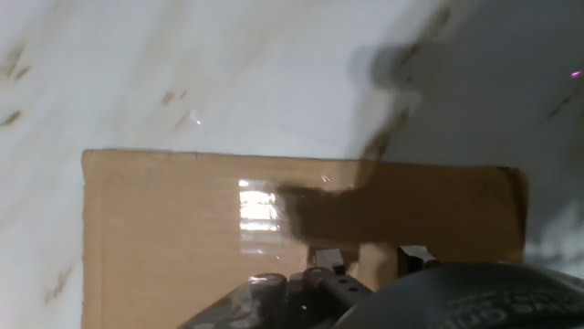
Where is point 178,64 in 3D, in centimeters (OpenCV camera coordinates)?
(-7.9, -6.8, 27.4)

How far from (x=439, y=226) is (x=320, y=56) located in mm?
136

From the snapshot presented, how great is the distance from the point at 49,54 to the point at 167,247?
0.150 metres

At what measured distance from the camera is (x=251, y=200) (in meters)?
0.274

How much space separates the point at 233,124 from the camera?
0.901ft

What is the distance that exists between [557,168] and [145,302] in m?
0.287

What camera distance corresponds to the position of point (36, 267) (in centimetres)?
28.3

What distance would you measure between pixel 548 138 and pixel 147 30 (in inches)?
10.71

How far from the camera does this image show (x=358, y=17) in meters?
0.270

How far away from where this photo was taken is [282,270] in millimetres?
276

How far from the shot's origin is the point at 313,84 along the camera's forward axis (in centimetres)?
27.2

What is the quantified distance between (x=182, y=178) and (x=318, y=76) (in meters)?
0.112

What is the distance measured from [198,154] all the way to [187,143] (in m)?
0.011

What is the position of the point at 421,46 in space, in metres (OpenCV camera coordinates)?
(0.080, -0.079, 0.270)

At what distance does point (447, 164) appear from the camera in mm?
272

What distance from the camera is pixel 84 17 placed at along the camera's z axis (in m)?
0.274

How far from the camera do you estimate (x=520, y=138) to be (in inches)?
10.66

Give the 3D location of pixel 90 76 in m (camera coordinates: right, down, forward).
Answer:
(-0.137, -0.060, 0.275)
